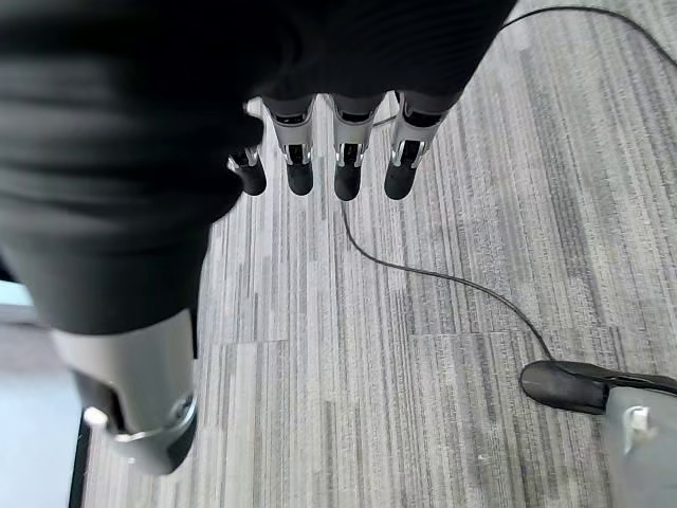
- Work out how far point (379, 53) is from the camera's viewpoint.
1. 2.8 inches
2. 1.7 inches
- 1.
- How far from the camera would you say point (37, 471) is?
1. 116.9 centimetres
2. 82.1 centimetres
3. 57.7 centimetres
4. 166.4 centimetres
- 1.
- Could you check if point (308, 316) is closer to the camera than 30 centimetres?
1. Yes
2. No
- 2.
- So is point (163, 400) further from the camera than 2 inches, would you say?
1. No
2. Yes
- 2.
